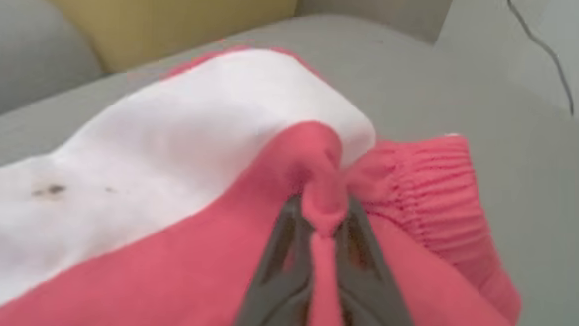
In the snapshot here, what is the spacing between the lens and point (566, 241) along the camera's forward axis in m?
0.39

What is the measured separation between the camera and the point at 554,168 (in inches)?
18.53

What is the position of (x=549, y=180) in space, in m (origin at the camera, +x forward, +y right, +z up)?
(0.453, 0.246, -0.017)

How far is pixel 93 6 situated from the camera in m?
0.57

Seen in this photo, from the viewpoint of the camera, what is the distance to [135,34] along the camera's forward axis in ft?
1.83

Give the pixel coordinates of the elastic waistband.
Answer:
(424,186)

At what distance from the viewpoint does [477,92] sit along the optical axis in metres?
0.57

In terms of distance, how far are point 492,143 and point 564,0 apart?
44.4 cm

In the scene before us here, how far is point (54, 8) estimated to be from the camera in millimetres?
619

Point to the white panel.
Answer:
[78,186]

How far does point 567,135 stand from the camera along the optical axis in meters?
0.53

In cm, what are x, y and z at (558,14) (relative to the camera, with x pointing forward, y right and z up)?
(77.3, 44.6, 24.7)

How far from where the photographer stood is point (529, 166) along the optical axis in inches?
18.26
